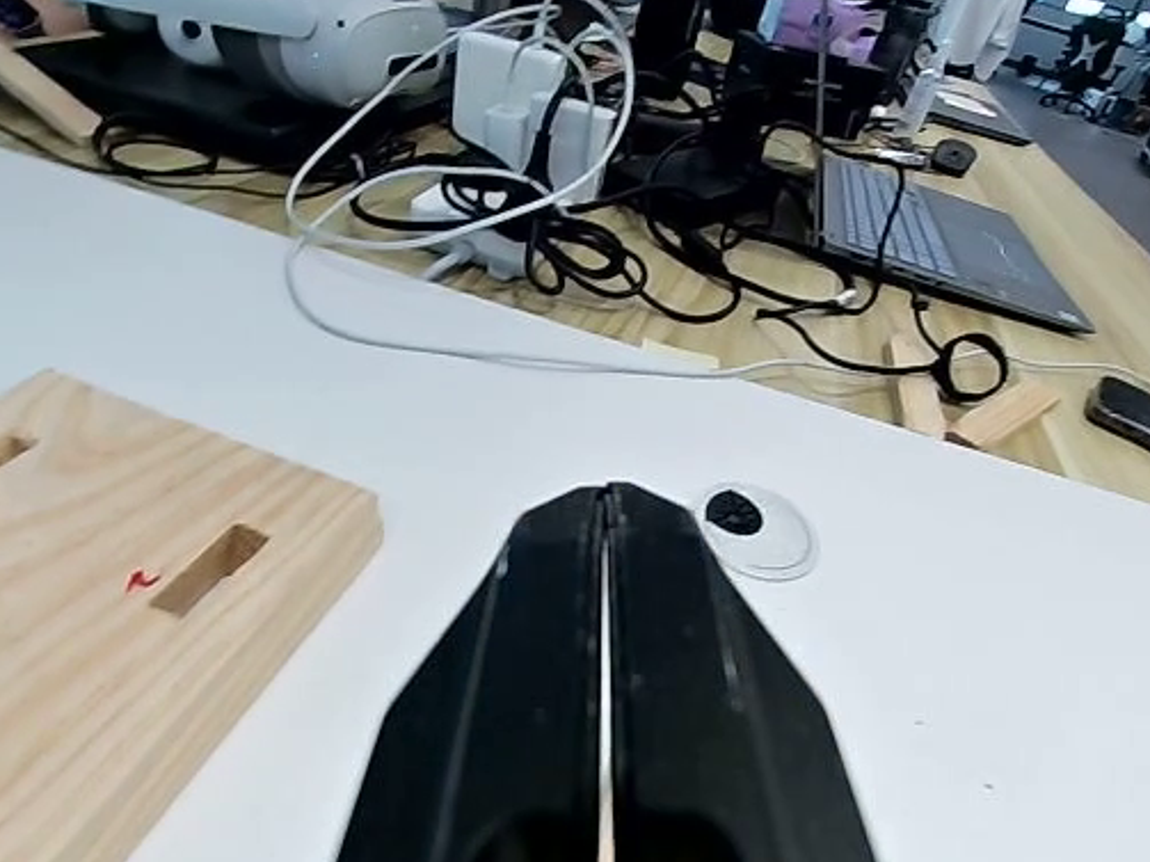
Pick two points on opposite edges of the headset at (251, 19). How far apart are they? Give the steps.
True size ≈ 28.7 cm
Endpoints: (92, 19), (442, 19)
Apparent size = 442 − 92 = 350 px
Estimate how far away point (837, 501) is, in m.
0.33
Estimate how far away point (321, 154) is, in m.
0.49
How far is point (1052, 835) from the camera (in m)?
0.22
